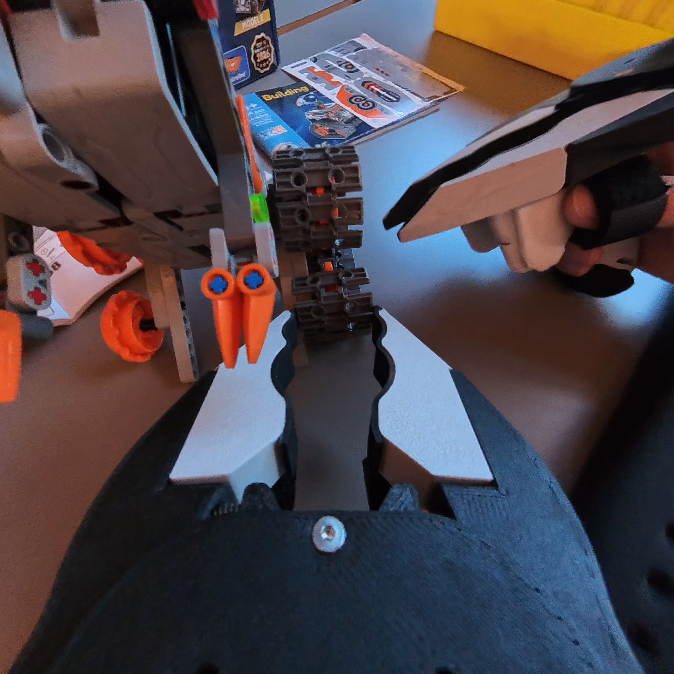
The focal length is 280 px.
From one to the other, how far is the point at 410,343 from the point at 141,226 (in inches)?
3.89

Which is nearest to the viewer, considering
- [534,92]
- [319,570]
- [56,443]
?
[319,570]

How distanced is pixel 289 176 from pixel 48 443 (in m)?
0.186

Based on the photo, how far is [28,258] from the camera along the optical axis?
7.8 cm

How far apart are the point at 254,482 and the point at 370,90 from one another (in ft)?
1.268

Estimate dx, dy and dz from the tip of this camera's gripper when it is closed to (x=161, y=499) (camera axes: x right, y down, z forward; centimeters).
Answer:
(-3.6, 4.8, -9.4)

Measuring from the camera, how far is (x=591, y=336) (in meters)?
0.178

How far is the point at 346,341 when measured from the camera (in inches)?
6.98

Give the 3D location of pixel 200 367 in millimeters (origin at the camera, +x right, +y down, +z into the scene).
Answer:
(-82, 18, 170)

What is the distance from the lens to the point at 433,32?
36.8 cm

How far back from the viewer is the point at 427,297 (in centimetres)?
19.1

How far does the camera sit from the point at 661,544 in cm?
11.4

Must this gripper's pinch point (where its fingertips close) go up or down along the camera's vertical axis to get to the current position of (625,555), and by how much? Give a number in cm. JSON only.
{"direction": "down", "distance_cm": 10.2}

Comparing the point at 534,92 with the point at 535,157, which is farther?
the point at 534,92

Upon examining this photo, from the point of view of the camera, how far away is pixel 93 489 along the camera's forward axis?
5.57 inches

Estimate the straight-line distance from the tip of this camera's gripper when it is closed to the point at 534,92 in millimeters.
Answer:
361

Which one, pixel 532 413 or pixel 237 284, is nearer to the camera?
pixel 237 284

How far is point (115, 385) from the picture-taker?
0.165m

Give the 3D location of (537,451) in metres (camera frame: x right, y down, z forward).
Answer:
(0.106, 0.060, 0.149)

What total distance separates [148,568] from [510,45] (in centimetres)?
52.2

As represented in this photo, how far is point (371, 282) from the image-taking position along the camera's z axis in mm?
197

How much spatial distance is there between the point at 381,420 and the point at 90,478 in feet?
0.528

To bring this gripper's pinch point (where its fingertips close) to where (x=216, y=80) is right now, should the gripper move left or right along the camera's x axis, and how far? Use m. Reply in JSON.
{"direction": "left", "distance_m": 0.027}

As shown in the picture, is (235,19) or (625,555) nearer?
(625,555)

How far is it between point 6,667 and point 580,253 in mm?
329

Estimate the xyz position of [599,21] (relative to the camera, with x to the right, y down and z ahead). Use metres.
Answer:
(0.251, -0.300, 0.270)

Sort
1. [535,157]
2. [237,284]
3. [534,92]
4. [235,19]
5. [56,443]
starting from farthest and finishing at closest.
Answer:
[534,92], [235,19], [56,443], [535,157], [237,284]
